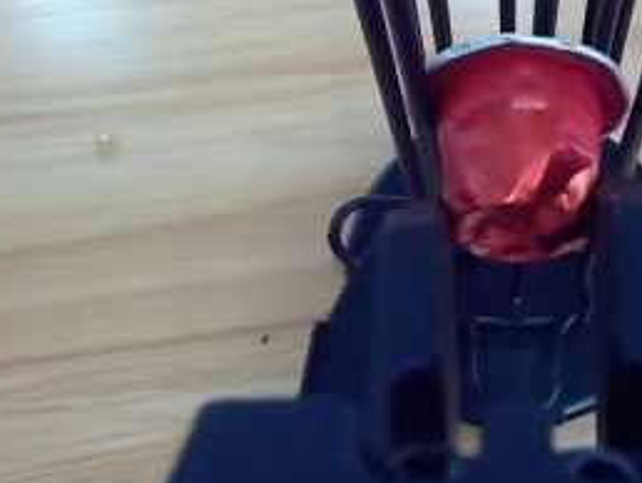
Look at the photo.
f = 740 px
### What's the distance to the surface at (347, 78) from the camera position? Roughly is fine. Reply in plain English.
It's about 287 millimetres away.

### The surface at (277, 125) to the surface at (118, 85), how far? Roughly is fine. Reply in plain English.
Approximately 63 millimetres.

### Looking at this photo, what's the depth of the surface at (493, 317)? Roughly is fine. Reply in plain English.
Around 211 millimetres.

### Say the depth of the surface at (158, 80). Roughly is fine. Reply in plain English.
The depth is 300 millimetres.

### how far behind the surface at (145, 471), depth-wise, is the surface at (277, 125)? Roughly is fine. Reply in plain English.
Approximately 40 millimetres.

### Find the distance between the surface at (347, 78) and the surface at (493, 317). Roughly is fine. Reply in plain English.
Looks like 120 millimetres.

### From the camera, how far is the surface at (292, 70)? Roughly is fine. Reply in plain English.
Looks like 292 millimetres.

